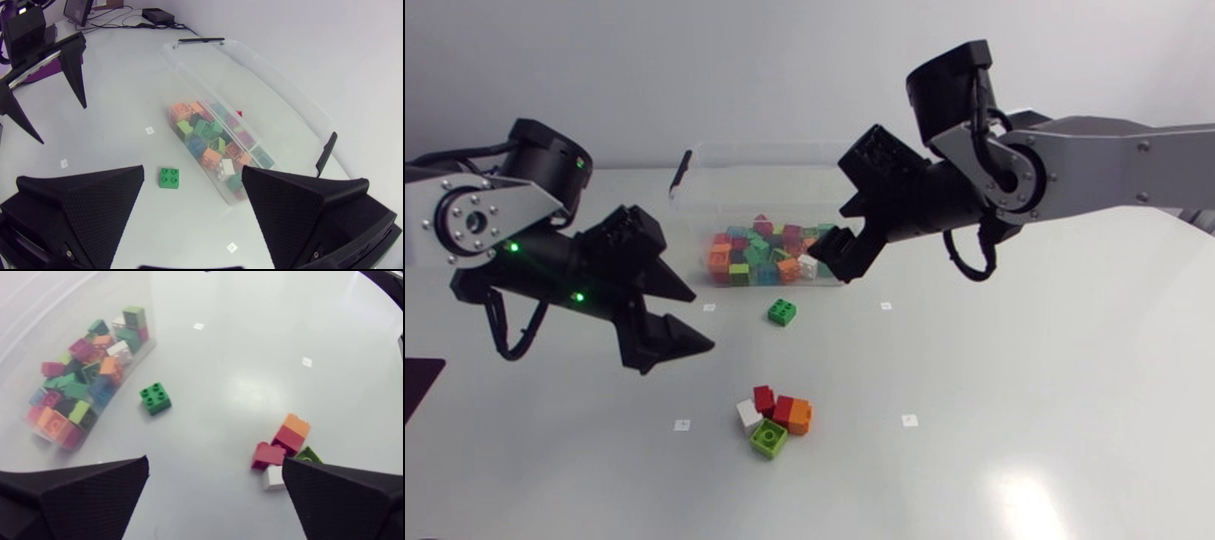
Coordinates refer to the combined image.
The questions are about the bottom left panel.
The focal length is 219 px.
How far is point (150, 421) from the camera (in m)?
0.275
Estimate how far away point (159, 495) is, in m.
0.228
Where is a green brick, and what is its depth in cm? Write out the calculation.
Location: (154, 397)
Endpoints: (144, 404), (166, 393)
Apparent size = √((166 − 144)² + (404 − 393)²) = 25 px
True size ≈ 3.2 cm
Distance = focal length × true size / apparent size = 219 × 3.2 / 25 = 28.0 cm
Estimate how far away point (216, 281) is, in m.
0.465
